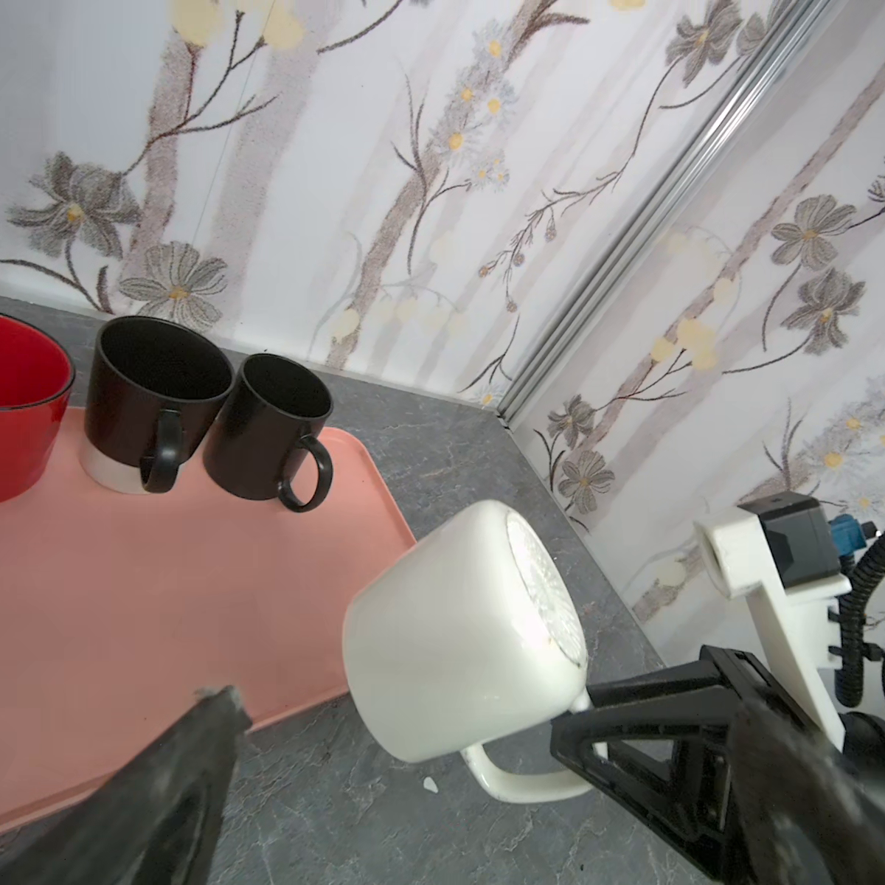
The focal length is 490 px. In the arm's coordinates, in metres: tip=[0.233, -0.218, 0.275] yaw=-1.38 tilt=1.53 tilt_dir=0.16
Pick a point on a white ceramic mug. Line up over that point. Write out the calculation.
White ceramic mug: pixel (462, 634)
Spot straight below the gripper: below the picture
Error right in the picture ≈ 0.038 m
Error up in the picture ≈ 0.080 m
Picture right, in the arm's axes = (cos(yaw), sin(yaw)) = (cos(-1.38), sin(-1.38)) = (0.190, -0.982)
Picture up, in the arm's axes = (-sin(yaw), cos(yaw)) = (0.982, 0.190)
Move = error right * picture right + error up * picture up = 0.038 * (0.190, -0.982) + 0.080 * (0.982, 0.190) = (0.086, -0.022) m
Goal = tip + move = (0.233, -0.218) + (0.086, -0.022) = (0.319, -0.240) m
Distance to move = sqrt(0.086^2 + (-0.022)^2) = 0.089 m
Lined up before moving (within 0.02 m)? 0.089 >= 0.02, so no
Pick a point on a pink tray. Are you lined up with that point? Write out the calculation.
Pink tray: pixel (25, 631)
Spot straight below the gripper: below the picture
Error right in the picture ≈ -0.129 m
Error up in the picture ≈ 0.141 m
Picture right, in the arm's axes = (cos(yaw), sin(yaw)) = (cos(-1.38), sin(-1.38)) = (0.190, -0.982)
Picture up, in the arm's axes = (-sin(yaw), cos(yaw)) = (0.982, 0.190)
Move = error right * picture right + error up * picture up = -0.129 * (0.190, -0.982) + 0.141 * (0.982, 0.190) = (0.114, 0.153) m
Goal = tip + move = (0.233, -0.218) + (0.114, 0.153) = (0.347, -0.065) m
Distance to move = sqrt(0.114^2 + 0.153^2) = 0.191 m
Lined up (within 0.02 m)? 0.191 >= 0.02, so no
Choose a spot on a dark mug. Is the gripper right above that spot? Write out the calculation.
Dark mug: pixel (276, 413)
Spot straight below the gripper: below the picture
Error right in the picture ≈ -0.077 m
Error up in the picture ≈ 0.301 m
Picture right, in the arm's axes = (cos(yaw), sin(yaw)) = (cos(-1.38), sin(-1.38)) = (0.190, -0.982)
Picture up, in the arm's axes = (-sin(yaw), cos(yaw)) = (0.982, 0.190)
Move = error right * picture right + error up * picture up = -0.077 * (0.190, -0.982) + 0.301 * (0.982, 0.190) = (0.281, 0.133) m
Goal = tip + move = (0.233, -0.218) + (0.281, 0.133) = (0.514, -0.085) m
Distance to move = sqrt(0.281^2 + 0.133^2) = 0.311 m
Lined up (within 0.02 m)? 0.311 >= 0.02, so no
